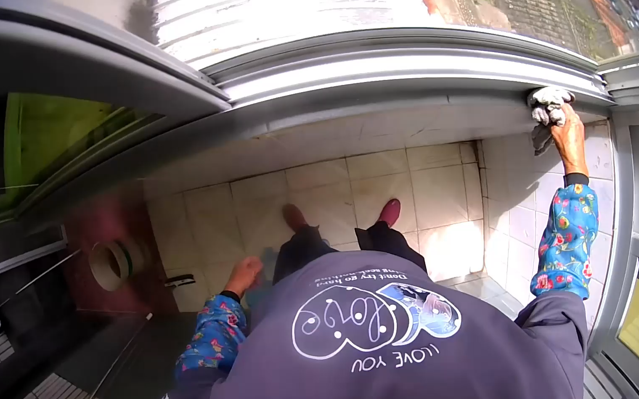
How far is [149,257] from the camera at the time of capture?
1.23 meters

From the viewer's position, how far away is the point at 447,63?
315 mm

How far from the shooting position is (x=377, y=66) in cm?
33.0

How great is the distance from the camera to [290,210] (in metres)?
1.21

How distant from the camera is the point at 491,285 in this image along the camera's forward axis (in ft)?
3.22

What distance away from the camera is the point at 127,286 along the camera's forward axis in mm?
1038

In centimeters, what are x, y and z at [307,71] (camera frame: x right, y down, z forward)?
(-1.5, -18.4, 34.2)

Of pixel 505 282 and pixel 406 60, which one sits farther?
pixel 505 282

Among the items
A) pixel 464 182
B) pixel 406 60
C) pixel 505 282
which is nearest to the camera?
pixel 406 60

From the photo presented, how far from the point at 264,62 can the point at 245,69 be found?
3.1 centimetres

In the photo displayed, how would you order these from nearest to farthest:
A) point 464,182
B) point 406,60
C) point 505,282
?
1. point 406,60
2. point 505,282
3. point 464,182

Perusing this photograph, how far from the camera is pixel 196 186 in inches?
48.70

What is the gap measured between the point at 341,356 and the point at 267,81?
35.6 cm

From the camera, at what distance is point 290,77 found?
34.5cm

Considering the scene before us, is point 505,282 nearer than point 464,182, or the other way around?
point 505,282

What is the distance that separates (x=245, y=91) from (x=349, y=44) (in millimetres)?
166

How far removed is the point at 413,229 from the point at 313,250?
489 millimetres

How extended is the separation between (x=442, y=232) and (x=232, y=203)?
3.454ft

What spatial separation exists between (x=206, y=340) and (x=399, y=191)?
1.03 meters

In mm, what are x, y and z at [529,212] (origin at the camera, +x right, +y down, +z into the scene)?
(801, 26, 753)

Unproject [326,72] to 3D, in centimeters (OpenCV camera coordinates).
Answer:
(1.1, -18.1, 33.9)

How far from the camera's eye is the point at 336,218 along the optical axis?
1.24 metres
